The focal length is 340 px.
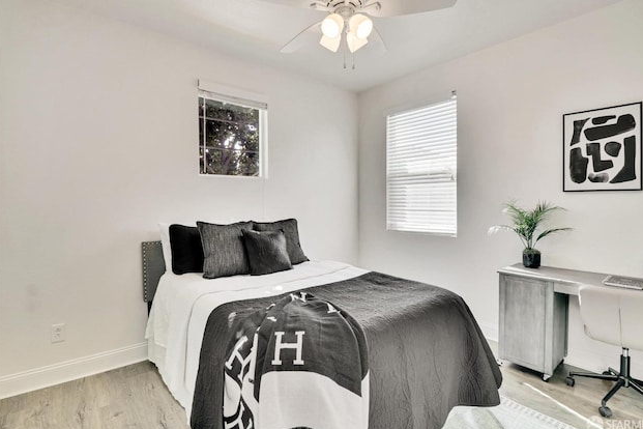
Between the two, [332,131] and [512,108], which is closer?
[512,108]

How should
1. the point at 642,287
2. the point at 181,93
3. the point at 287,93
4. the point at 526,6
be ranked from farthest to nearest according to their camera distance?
the point at 287,93 > the point at 181,93 > the point at 526,6 > the point at 642,287

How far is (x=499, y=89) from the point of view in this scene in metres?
3.06

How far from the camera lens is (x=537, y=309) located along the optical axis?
8.01ft

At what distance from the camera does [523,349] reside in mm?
2512

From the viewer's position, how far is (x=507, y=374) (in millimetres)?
2524

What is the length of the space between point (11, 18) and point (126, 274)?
192 cm

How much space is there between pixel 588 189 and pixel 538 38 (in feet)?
4.29

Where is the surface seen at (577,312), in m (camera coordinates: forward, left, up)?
(2.61, -2.00, -0.76)

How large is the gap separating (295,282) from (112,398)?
1.40 metres

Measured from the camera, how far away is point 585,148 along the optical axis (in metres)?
2.54

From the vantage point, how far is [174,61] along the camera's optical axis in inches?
115

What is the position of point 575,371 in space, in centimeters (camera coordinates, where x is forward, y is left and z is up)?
(256, -193, -120)

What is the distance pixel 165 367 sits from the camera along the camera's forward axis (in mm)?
2337

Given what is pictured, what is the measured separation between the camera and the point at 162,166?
2886 millimetres

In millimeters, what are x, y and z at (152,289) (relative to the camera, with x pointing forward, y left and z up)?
(2776, 1379, -613)

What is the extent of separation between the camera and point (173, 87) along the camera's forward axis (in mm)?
2935

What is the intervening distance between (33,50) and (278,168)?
6.84 feet

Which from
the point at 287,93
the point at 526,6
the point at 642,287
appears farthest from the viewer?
the point at 287,93

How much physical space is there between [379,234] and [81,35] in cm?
339

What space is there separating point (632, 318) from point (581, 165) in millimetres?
1208

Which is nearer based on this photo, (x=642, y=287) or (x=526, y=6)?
(x=642, y=287)

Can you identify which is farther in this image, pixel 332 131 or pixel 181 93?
pixel 332 131
